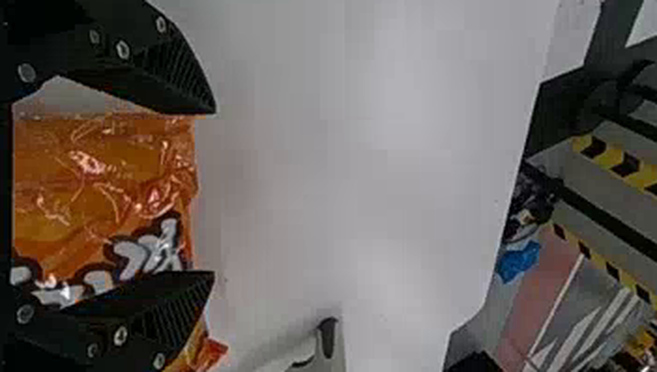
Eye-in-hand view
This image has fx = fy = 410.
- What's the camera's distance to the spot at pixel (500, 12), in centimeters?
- Roughly 35.3 centimeters from the viewpoint.
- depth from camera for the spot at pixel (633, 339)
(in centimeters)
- Maybe 840.2 centimeters.
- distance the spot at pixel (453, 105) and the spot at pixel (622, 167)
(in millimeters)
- I'd say 2144 millimeters.
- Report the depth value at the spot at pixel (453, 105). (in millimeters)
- 392 millimeters from the camera.
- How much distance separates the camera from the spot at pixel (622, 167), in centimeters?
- About 201.1 centimeters.
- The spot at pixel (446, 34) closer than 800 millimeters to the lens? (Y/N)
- Y.
